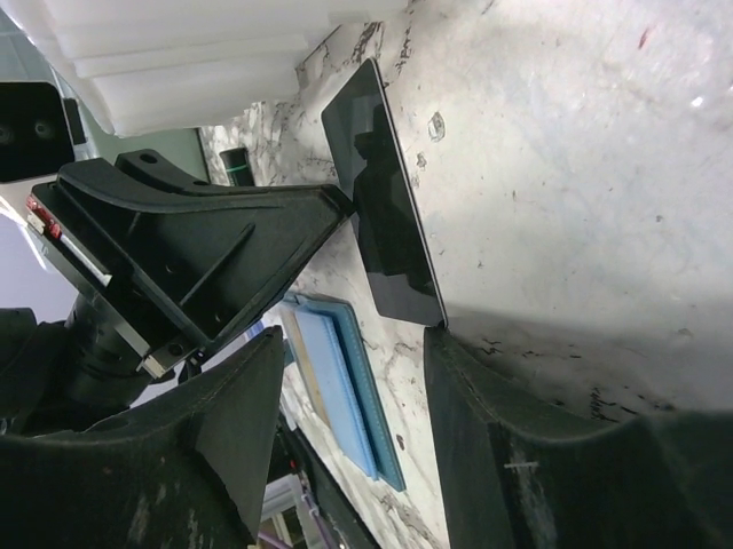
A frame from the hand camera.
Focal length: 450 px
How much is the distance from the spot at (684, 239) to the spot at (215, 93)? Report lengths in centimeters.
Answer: 13.9
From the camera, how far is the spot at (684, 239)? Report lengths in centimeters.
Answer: 6.8
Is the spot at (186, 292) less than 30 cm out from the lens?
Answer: yes
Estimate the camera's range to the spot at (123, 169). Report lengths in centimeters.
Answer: 21.0
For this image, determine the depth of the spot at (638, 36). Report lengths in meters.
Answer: 0.065
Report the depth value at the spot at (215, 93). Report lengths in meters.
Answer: 0.148
